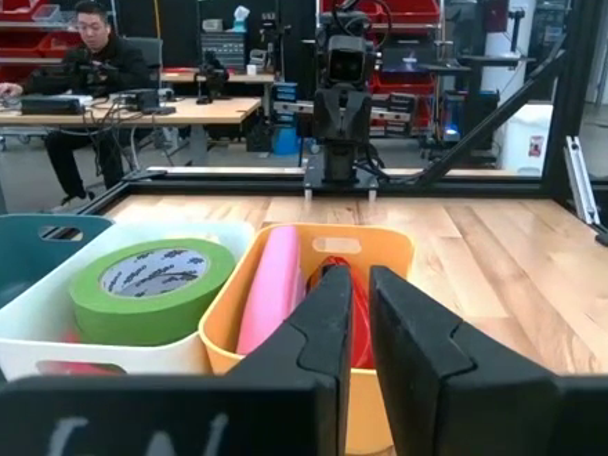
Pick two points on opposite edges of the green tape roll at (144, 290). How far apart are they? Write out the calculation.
Physical size ≈ 10.3 cm
Edge pixels: (75, 309), (225, 279)
Apparent size = sqrt((225 - 75)^2 + (309 - 279)^2) = 153 px
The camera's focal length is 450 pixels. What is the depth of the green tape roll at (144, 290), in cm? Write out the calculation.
Distance from the camera = focal length * physical size / apparent size = 450 * 10.3 / 153 = 30.3 cm
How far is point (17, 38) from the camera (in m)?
3.624
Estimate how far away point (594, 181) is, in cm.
77.9
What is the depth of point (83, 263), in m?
0.368
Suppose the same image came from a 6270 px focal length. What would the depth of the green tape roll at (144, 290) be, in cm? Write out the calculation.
Distance from the camera = focal length * physical size / apparent size = 6270 * 10.3 / 153 = 422.1 cm
